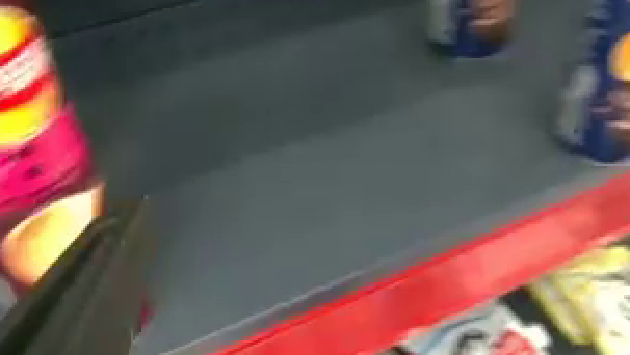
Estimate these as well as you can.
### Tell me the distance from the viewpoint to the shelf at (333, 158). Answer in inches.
18.1 inches

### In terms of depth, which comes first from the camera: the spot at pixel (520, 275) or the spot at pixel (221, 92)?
the spot at pixel (520, 275)

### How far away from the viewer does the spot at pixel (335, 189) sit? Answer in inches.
17.1 inches

